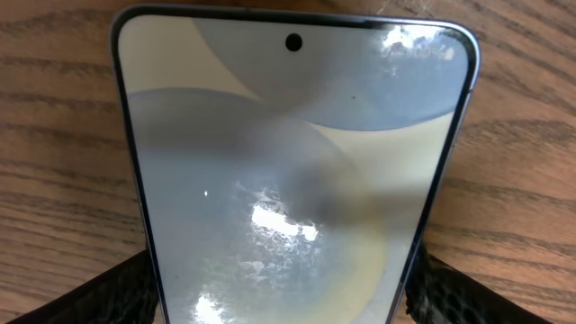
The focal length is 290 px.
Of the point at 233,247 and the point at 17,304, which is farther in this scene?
the point at 17,304

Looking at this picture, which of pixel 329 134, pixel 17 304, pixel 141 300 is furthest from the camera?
pixel 17 304

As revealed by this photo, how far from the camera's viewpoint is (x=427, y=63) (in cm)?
5.7

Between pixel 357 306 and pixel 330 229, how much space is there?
0.032 metres

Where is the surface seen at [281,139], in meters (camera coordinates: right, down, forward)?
(-0.002, -0.005, 0.065)

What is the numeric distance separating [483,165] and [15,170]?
13.0 centimetres

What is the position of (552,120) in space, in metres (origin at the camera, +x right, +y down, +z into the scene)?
(0.066, -0.011, 0.073)

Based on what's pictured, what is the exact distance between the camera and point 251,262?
8.2 cm

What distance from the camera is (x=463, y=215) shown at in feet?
0.283

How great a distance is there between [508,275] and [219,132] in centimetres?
10.4

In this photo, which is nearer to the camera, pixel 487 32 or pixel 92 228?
pixel 487 32

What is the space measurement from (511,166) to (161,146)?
0.091 m

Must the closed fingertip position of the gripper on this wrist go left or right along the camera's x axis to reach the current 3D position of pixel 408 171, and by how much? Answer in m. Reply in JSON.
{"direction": "right", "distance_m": 0.029}

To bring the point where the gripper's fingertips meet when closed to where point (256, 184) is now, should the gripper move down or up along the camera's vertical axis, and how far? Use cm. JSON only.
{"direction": "up", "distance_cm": 2.9}

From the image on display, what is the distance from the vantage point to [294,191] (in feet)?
0.233

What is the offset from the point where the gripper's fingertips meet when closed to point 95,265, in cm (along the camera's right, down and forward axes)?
(-6.4, 0.1, 0.3)

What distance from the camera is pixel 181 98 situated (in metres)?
0.062

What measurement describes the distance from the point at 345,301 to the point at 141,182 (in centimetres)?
6.7

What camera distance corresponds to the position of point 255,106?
0.062 meters

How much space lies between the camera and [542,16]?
0.207 ft

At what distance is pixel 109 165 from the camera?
0.081 metres

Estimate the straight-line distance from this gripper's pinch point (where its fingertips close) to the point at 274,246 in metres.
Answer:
0.020

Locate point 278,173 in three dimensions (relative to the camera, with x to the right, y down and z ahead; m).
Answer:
(-0.002, 0.003, 0.069)

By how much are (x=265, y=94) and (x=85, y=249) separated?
83mm

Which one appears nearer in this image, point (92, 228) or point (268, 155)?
point (268, 155)

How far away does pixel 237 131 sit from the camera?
0.065m

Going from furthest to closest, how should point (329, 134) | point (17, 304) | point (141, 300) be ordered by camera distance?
point (17, 304)
point (141, 300)
point (329, 134)
